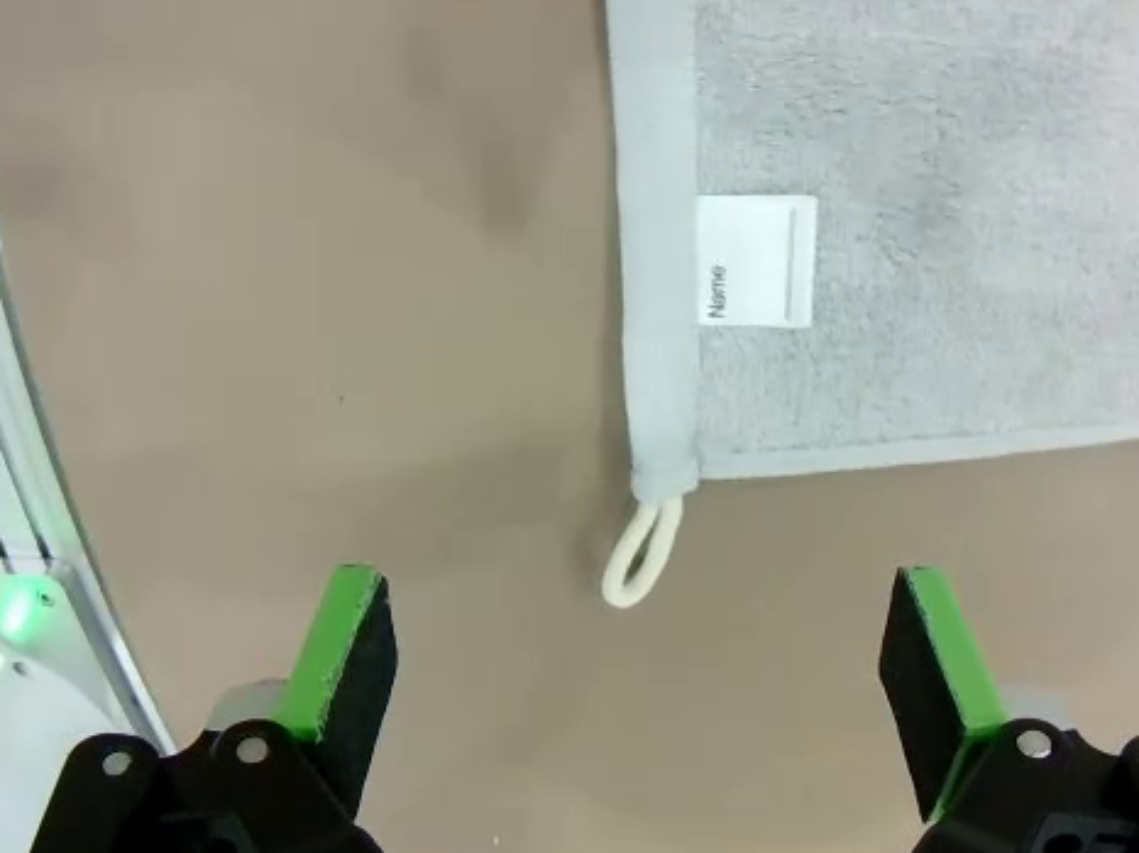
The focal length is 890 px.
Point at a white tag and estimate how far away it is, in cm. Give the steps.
Pixel: (751, 238)
Opposite edges: (756, 196), (756, 326)
Apparent size = 326 - 196 = 130 px
True size: about 3.0 cm
Depth = focal length * true size / apparent size = 890 * 3.0 / 130 = 20.5 cm
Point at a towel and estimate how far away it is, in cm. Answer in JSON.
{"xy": [1040, 13], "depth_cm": 17.7}
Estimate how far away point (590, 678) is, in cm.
24.7
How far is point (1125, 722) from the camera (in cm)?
28.8
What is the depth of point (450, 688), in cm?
24.5
